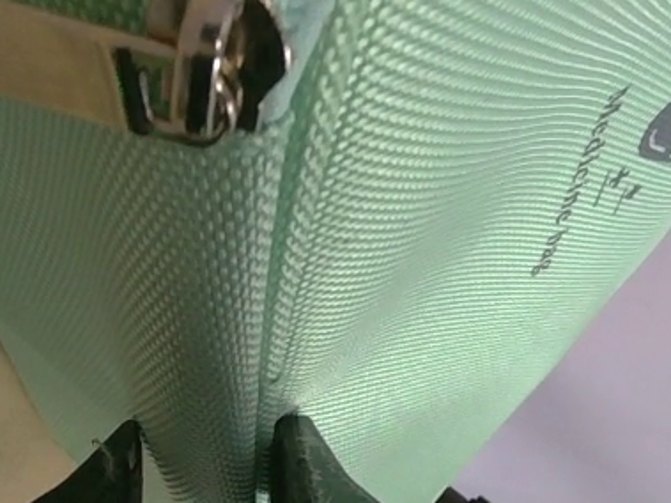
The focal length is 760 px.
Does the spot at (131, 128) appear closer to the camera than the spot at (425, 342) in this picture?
Yes
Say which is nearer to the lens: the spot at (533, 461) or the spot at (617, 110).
The spot at (617, 110)
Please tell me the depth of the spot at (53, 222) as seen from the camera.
Approx. 4.4 inches
